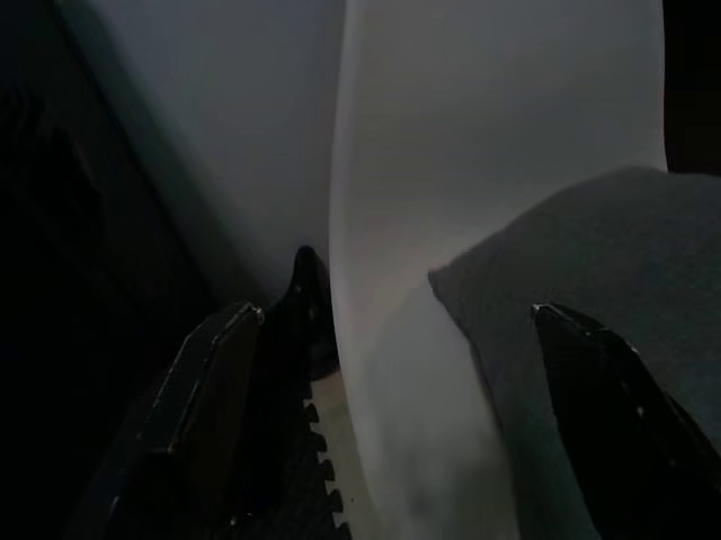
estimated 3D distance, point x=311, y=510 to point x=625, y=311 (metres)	0.68
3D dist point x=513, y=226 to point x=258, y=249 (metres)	0.50
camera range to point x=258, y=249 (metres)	0.85
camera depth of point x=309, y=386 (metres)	0.97
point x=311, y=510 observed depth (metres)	0.80
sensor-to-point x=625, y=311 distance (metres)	0.31
